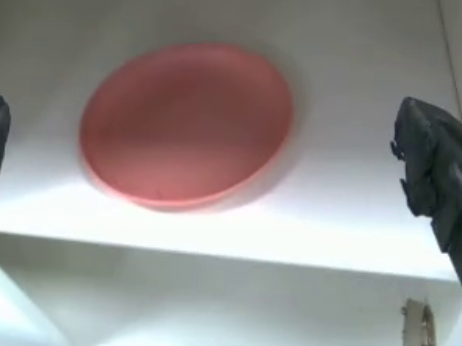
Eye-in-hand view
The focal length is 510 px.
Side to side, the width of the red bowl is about seventeen centimetres.
